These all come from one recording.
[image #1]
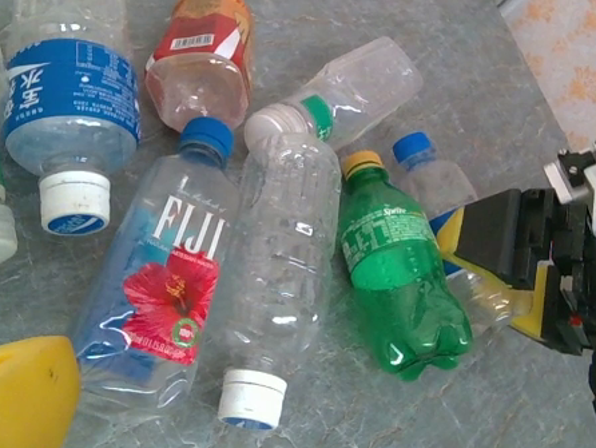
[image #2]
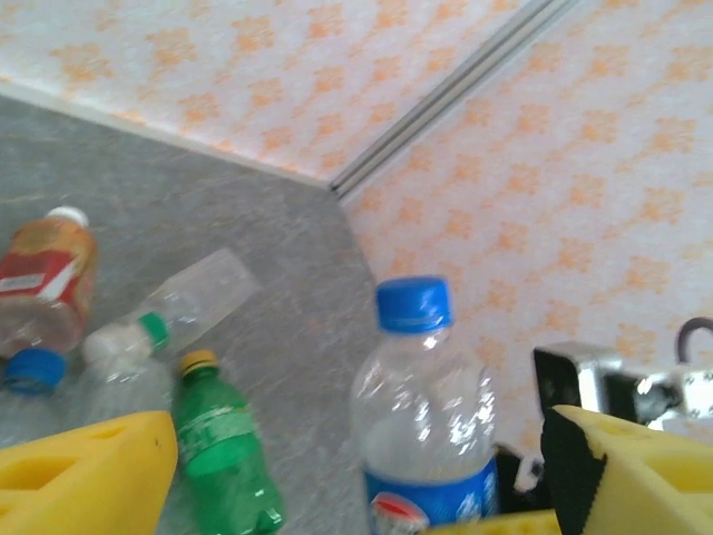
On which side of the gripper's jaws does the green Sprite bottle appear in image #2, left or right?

left

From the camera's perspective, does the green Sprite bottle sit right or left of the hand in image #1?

right

